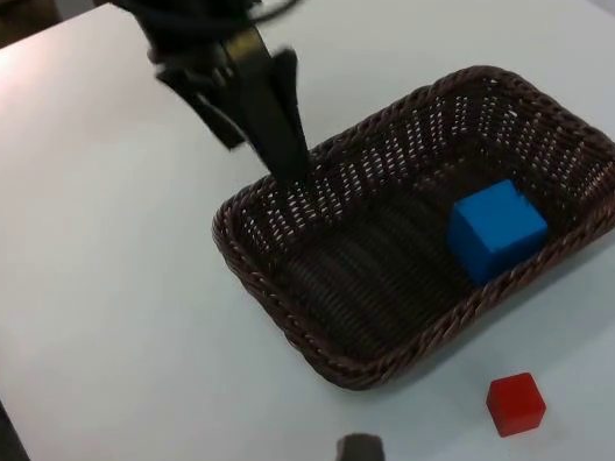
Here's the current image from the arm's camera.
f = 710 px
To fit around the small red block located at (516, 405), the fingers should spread 1.4 inches.
